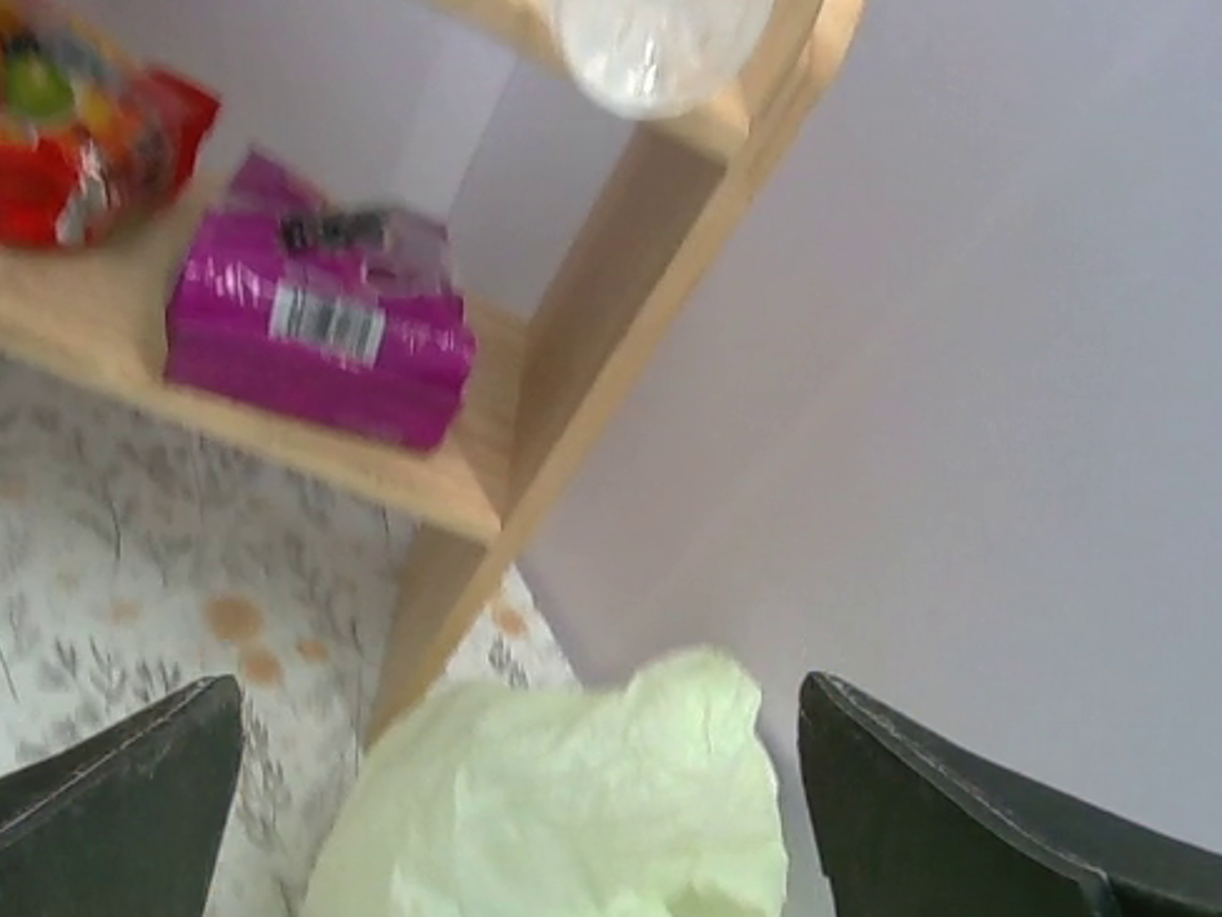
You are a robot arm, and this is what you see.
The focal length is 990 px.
### To protect a centred gripper from the purple snack packet at (316, 311), on which side should a bumper pad go, right or left?
Left.

### If the purple snack packet at (316, 311) had to be moved to sit on the centre marker, should it go right or left?
Right.

